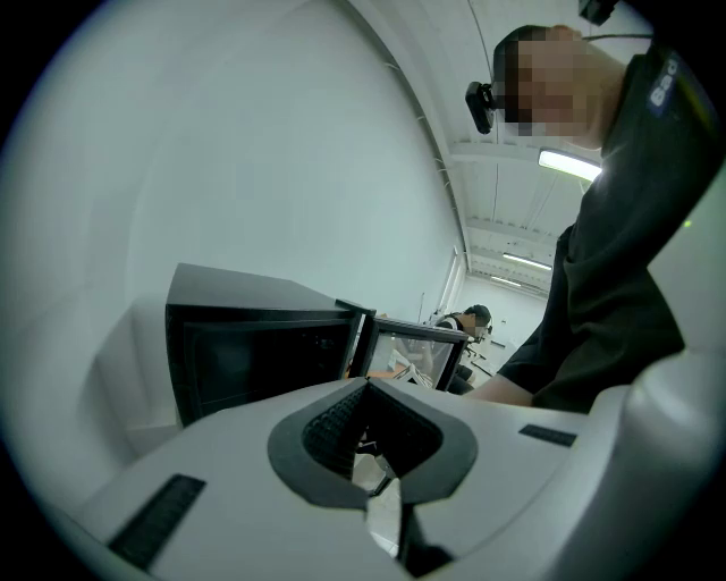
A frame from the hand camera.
distance camera to the fridge near x=254, y=339: 0.52 metres
pixel x=383, y=209 depth estimate: 1.24 metres
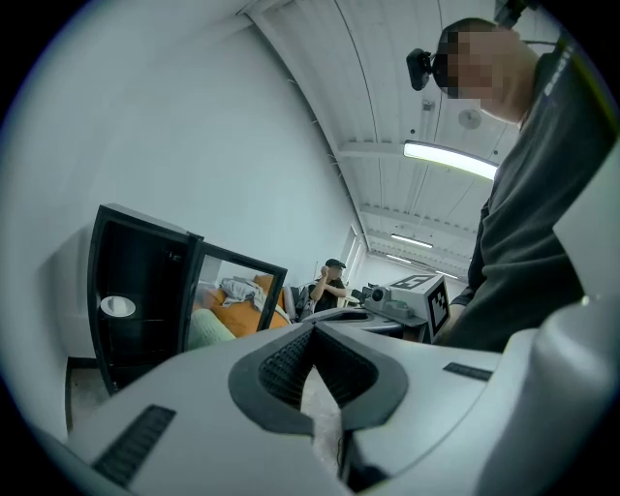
distance camera to pixel x=277, y=125: 1.17 metres
pixel x=423, y=331 depth estimate: 0.13 metres
